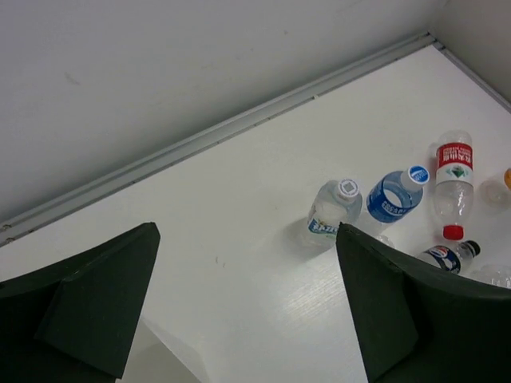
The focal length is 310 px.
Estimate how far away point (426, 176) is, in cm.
40.9
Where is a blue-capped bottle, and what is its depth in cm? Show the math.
Position in the image: (398, 193)
Edge pixels: (377, 183), (407, 213)
Span in pixels = √((407 - 377)² + (213 - 183)²) = 42 px
Actual span ≈ 6.0 cm
Distance = focal length × actual span / span in pixels = 310 × 6.0 / 42 = 44.3 cm
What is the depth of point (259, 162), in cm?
65.2
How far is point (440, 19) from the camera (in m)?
0.834
